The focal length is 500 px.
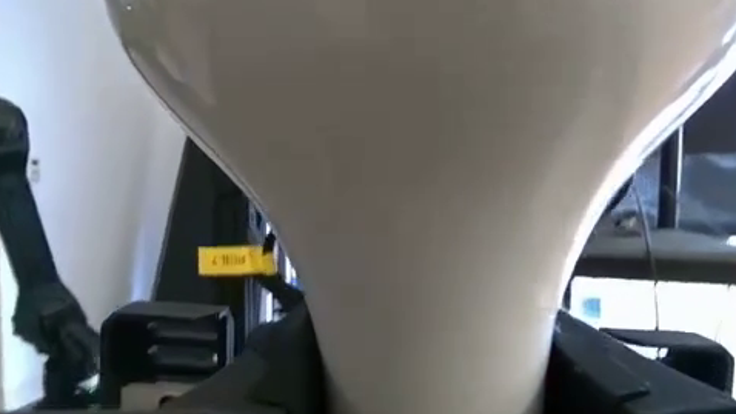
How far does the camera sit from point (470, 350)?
0.065 m

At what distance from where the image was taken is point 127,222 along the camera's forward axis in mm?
3027

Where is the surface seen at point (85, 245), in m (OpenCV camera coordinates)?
(-1.541, 0.211, 2.717)

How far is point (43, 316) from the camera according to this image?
0.636 m

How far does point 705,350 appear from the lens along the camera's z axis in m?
0.136

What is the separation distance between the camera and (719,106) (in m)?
2.956

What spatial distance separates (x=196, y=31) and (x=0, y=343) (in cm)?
275.0

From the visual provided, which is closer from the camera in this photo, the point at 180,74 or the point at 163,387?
the point at 180,74

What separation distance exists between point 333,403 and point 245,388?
1.8 centimetres

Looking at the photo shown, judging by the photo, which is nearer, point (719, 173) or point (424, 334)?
point (424, 334)

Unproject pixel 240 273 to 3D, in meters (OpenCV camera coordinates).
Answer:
(-0.146, 0.077, 0.576)

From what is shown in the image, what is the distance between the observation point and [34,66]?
232.4 centimetres

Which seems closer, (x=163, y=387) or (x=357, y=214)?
(x=357, y=214)

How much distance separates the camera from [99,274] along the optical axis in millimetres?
2837

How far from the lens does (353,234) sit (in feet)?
0.201

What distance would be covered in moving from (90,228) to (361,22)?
10.124ft

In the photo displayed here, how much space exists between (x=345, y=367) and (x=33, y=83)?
2799 mm

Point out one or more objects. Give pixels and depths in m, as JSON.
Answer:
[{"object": "globe", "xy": [434, 322], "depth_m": 0.063}]
